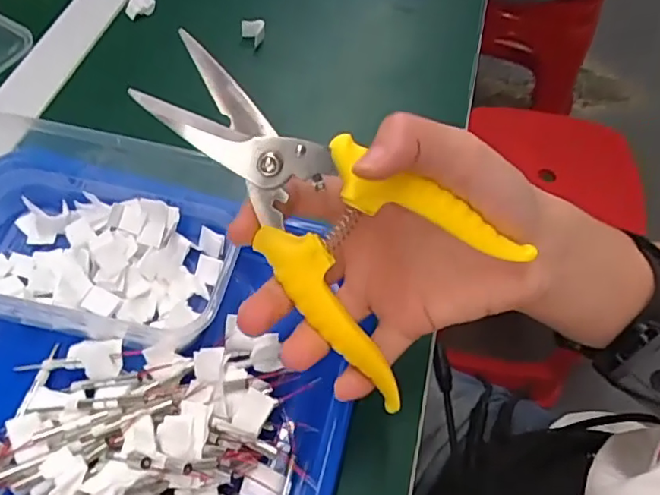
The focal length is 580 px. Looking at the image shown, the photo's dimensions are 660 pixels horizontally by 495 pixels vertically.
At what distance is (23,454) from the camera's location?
26.0 centimetres

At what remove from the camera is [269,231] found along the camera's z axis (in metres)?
0.247

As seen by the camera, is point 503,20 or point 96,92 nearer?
point 96,92

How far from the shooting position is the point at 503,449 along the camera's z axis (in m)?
0.406

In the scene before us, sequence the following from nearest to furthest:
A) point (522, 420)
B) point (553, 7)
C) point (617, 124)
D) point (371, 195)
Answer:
1. point (371, 195)
2. point (522, 420)
3. point (553, 7)
4. point (617, 124)

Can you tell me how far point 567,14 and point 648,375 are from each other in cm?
101.1

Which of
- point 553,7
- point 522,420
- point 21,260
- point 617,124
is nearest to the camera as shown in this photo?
point 21,260

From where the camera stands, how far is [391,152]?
0.720ft

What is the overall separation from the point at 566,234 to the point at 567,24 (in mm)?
1030

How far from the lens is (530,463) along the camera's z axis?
1.239 feet

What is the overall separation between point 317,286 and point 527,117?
0.701 m

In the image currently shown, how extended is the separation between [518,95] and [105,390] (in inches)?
59.15

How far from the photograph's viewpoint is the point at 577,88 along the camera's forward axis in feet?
4.916

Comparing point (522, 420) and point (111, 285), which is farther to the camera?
point (522, 420)

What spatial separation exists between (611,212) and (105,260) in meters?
0.758

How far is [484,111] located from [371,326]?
2.071 feet

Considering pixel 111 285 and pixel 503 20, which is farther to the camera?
pixel 503 20

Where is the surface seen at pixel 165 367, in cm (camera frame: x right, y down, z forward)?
(-8.1, 5.9, 28.4)

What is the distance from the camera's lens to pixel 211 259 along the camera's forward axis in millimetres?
337

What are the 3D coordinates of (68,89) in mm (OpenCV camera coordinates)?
(-224, -135, 494)

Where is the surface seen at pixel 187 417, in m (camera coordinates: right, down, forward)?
(-0.064, 0.076, 0.259)

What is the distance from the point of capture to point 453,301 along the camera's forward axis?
0.273 m

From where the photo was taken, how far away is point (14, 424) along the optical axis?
260 mm
